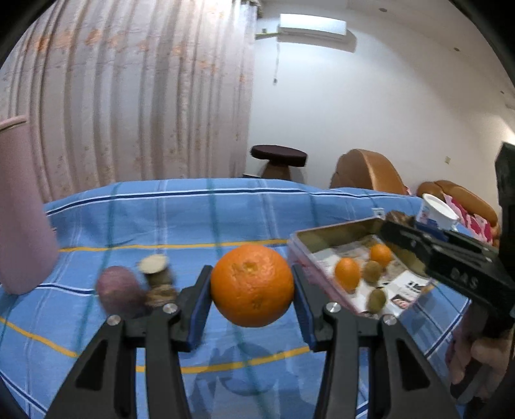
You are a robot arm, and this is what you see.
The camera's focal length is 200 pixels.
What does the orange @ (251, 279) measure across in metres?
0.043 m or so.
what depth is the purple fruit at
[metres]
Depth: 0.127 m.
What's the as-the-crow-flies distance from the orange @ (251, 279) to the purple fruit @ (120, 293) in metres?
Approximately 0.118 m.
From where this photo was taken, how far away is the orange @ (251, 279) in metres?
Approximately 0.090 m.
